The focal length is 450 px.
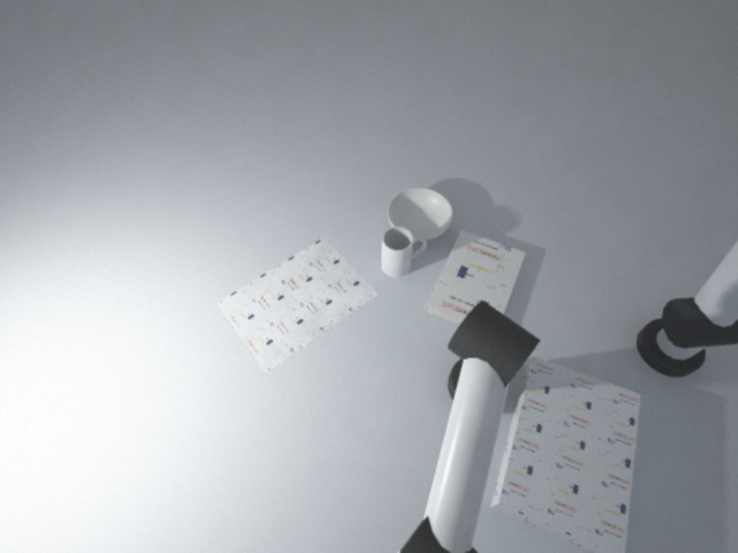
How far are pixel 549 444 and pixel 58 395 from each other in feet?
3.087

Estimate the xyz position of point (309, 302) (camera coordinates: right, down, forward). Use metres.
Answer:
(-0.133, 0.058, 1.009)

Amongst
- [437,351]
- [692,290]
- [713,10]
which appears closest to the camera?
[437,351]

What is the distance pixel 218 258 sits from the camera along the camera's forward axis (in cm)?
107.7

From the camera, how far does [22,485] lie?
81.1 centimetres

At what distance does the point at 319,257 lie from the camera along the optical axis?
107.5 centimetres

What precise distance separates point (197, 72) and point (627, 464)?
1579mm

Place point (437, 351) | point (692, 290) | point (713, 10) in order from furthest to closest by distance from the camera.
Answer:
point (713, 10), point (692, 290), point (437, 351)

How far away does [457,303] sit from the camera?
3.216ft

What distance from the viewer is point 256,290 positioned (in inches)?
40.43

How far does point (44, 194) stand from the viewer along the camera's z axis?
1194 millimetres

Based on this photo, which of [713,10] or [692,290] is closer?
[692,290]

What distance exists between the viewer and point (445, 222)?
1.102 m

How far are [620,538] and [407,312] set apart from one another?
0.536 m

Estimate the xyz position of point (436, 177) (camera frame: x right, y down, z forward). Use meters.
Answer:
(0.181, -0.265, 1.213)

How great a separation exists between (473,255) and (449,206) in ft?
0.460

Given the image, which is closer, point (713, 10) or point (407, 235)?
point (407, 235)

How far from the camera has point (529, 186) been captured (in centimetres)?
119.4

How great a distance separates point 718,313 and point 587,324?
0.244 metres

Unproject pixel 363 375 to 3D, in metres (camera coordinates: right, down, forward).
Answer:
(-0.011, 0.200, 0.917)

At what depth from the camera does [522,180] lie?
120.6 cm

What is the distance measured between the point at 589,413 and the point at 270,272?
71.9 cm
